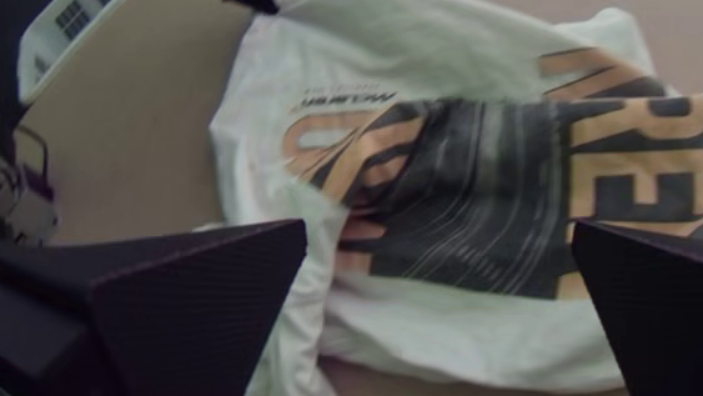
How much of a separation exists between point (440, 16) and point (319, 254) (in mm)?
227

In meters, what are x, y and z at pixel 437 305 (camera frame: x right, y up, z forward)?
(0.057, -0.076, 0.289)

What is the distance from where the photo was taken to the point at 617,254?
0.253 feet

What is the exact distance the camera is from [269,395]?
12.03 inches

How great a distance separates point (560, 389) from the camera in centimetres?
21.8

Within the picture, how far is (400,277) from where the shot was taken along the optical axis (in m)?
0.301

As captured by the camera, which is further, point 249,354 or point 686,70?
point 686,70

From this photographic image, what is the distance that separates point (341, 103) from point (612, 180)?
0.787 ft

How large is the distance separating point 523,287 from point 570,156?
0.096 metres

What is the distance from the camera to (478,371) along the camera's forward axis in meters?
0.234

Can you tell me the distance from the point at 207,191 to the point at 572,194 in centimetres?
31.7

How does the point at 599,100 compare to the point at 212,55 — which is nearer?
the point at 599,100

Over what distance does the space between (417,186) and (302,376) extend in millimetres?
157

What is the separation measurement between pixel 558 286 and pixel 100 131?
1.783 ft

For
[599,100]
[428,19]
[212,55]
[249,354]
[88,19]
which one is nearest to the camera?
[249,354]

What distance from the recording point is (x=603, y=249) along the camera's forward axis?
83 millimetres

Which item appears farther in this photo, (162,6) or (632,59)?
(162,6)

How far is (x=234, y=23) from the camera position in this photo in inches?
19.36

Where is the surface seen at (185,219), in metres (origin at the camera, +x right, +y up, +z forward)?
(-0.161, -0.025, 0.395)

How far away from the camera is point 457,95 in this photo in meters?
0.346

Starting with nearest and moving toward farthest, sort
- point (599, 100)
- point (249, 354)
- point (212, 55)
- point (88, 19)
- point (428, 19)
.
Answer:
1. point (249, 354)
2. point (599, 100)
3. point (428, 19)
4. point (212, 55)
5. point (88, 19)

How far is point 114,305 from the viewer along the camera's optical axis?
5.2cm

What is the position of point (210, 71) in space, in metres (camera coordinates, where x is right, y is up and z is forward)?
(-0.169, 0.138, 0.467)
